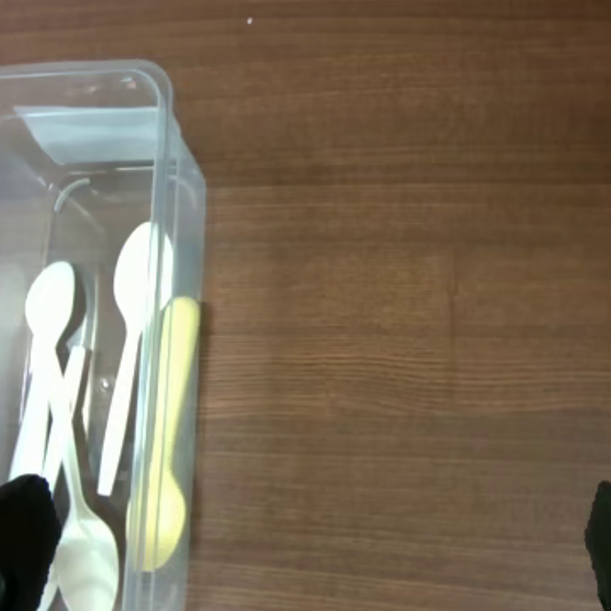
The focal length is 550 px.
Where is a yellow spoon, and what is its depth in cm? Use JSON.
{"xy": [165, 501], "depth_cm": 31.5}
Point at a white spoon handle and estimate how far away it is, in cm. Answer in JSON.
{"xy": [112, 440], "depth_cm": 33.8}
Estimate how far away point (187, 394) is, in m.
0.334
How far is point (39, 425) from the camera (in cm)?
34.2
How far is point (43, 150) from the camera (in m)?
0.352
